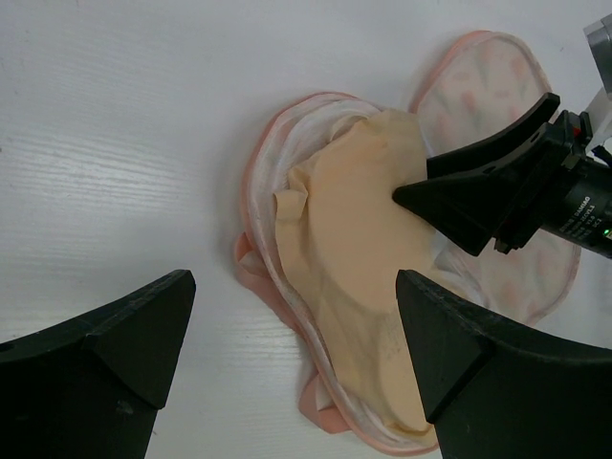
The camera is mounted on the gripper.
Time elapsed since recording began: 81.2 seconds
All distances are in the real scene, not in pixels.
Please compute the straight-line distance between the spot at (150, 443) and the spot at (201, 346). -> About 16.6 cm.
Let me check the distance from the point seen at (359, 249) to the spot at (500, 317). -> About 19.0 cm.
camera to the point seen at (359, 249) distance pls -> About 28.3 cm.
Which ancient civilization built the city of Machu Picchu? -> The Inca
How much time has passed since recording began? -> 81.2 seconds
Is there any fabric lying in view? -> Yes, there is
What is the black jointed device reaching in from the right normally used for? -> Gripping and picking up objects
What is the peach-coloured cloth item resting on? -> A pale, flat surface
